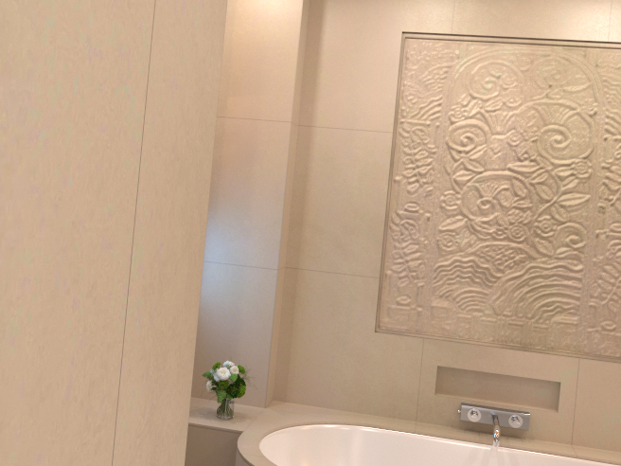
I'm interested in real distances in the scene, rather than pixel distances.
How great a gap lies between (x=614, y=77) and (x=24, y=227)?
3441 millimetres

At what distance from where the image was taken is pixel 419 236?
12.2 ft

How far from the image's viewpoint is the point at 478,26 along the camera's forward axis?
3.61 m

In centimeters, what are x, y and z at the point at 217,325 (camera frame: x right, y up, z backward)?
(-41, -40, -370)

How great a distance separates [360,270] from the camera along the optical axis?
3734 millimetres

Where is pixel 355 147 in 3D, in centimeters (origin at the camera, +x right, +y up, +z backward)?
(20, 38, -372)

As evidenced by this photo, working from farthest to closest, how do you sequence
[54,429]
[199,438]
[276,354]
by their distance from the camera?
[276,354] > [199,438] > [54,429]

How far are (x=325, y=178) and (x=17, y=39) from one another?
10.8ft

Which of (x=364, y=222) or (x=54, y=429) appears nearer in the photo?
(x=54, y=429)

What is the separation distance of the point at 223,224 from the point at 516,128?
1329mm

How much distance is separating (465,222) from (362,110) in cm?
66

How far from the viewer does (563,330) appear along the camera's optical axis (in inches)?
143

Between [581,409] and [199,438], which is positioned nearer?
[199,438]

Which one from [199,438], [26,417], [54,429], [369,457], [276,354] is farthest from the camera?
[276,354]

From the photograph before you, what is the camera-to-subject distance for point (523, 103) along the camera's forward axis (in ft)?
11.9

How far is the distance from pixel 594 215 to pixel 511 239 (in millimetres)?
349

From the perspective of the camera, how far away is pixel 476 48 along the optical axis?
3641mm

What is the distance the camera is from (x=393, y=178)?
3.72 m

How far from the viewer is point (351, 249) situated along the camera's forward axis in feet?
12.3

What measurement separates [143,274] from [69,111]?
0.66 feet

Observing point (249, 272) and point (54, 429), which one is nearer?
point (54, 429)

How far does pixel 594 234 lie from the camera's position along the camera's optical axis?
359 centimetres

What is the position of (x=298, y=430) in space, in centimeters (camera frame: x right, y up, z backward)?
(-5, -80, -348)
